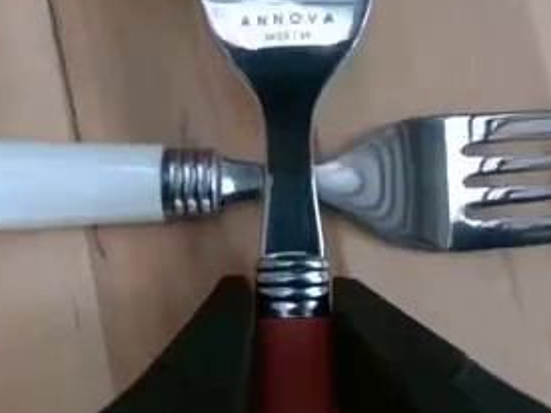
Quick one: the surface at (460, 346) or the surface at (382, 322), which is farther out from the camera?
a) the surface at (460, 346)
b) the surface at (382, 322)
a) the surface at (460, 346)

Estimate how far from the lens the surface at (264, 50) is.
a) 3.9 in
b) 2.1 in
a) 3.9 in

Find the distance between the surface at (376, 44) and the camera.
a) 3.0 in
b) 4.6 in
b) 4.6 in

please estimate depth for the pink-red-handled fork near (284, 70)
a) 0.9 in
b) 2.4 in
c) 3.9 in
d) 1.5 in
c) 3.9 in

